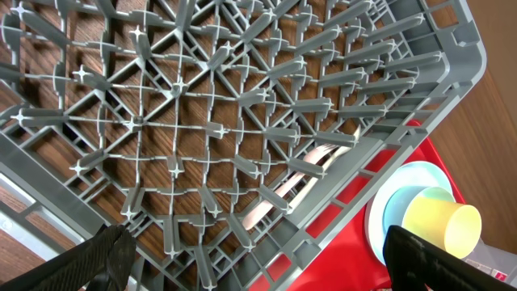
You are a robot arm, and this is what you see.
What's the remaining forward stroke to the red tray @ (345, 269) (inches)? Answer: 8.5in.
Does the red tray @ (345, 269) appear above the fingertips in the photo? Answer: No.
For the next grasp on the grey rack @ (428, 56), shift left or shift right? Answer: Right.
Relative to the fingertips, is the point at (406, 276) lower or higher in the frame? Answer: Lower.
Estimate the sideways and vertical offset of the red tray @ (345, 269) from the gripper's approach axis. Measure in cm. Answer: 13.8cm right, then 28.6cm down.
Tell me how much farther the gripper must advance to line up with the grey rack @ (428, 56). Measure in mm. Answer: 299mm.
